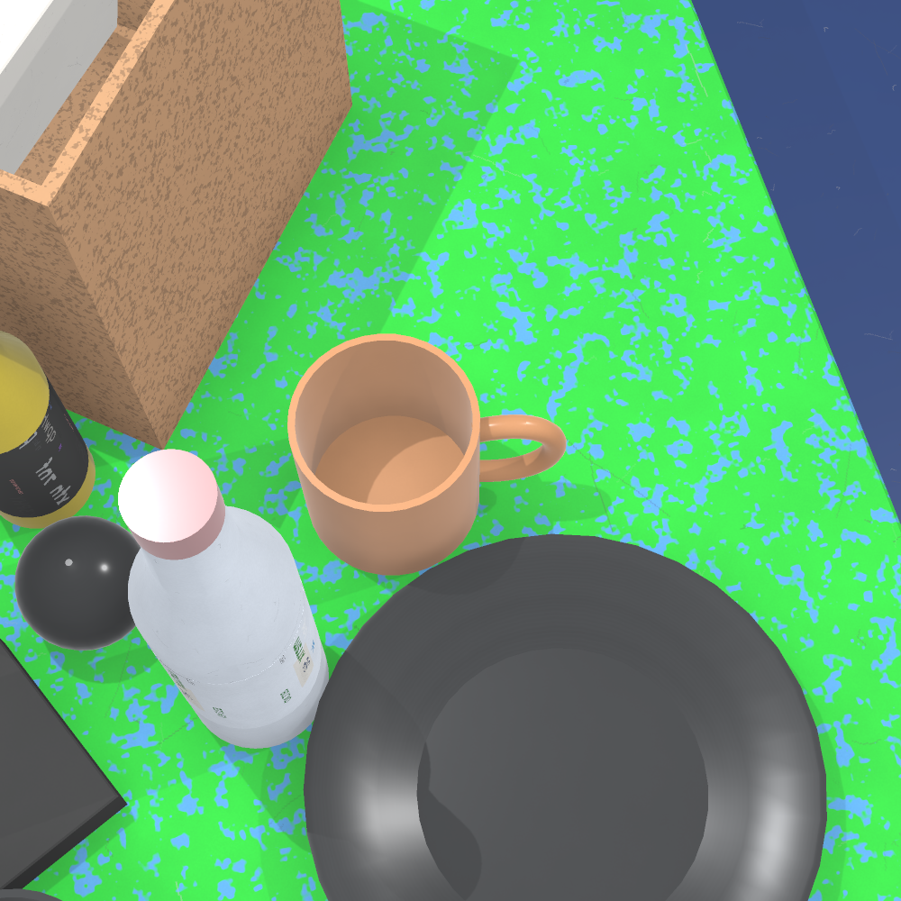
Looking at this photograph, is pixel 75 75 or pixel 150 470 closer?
pixel 150 470

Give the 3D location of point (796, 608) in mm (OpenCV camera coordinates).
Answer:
(151, 69, 728)

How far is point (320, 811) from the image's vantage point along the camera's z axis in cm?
67.8

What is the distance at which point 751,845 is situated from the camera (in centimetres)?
68.0

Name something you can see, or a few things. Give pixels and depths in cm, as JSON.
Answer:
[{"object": "mug", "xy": [400, 450], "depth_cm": 75.3}, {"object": "ball", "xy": [77, 583], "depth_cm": 67.9}]

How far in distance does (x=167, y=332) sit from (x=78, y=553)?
0.100m

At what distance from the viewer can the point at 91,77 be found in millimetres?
829

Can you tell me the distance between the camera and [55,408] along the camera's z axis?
0.683 m

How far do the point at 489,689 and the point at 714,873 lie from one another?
0.119 meters

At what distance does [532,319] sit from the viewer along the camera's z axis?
2.562ft

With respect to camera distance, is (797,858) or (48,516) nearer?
(797,858)

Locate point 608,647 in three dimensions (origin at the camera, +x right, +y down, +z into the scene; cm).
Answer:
(6.8, 8.4, 71.7)

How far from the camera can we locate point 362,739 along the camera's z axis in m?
0.695

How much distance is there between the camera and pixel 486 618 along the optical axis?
2.353 ft

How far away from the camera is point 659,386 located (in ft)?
2.518

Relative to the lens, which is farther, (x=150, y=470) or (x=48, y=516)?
(x=48, y=516)

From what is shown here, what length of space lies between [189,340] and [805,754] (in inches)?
12.43

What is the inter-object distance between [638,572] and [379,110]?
0.888ft
